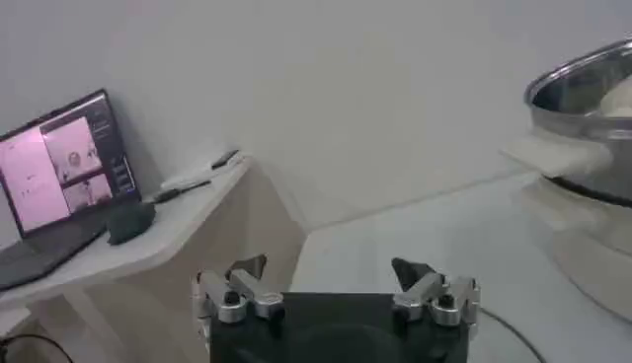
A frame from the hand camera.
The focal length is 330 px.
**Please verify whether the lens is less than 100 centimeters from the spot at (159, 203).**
yes

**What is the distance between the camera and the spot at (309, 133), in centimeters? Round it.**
It's about 67 centimeters away.

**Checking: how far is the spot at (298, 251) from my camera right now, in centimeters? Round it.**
Somewhere near 77 centimeters.

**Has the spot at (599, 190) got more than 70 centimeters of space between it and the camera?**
no

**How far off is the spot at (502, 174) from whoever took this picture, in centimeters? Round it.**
It's about 64 centimeters away.

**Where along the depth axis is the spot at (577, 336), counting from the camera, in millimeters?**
Close to 328 millimeters.

